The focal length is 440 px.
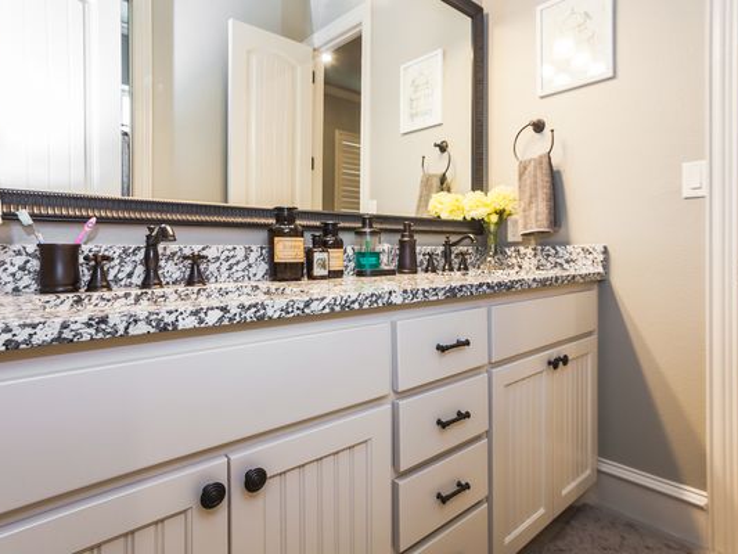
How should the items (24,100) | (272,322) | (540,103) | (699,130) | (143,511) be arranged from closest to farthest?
(143,511), (272,322), (24,100), (699,130), (540,103)

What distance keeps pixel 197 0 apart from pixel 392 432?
1.16 m

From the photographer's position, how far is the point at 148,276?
1013 mm

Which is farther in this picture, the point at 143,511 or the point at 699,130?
the point at 699,130

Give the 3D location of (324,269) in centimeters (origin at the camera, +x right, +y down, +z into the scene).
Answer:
(-13, -2, 126)

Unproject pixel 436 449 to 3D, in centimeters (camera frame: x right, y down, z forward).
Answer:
(15, 38, 97)

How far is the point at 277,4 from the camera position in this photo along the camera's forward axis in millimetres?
1282

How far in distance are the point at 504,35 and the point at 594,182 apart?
2.47 ft

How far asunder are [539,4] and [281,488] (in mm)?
1897

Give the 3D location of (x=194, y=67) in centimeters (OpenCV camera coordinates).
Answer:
(-45, -54, 114)

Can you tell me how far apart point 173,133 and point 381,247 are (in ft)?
2.31

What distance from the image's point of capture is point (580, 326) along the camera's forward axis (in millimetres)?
1467

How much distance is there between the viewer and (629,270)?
5.02ft

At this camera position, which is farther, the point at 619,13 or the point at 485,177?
the point at 485,177

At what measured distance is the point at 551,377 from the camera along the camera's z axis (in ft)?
4.30

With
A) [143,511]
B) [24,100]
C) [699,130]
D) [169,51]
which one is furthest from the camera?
[699,130]

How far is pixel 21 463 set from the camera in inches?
19.7

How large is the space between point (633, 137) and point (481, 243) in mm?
674

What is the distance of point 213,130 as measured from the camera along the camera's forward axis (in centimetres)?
117

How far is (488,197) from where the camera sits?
1.65 m

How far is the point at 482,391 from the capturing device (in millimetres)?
1081

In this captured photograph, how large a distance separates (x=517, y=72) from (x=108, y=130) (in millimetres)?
1524
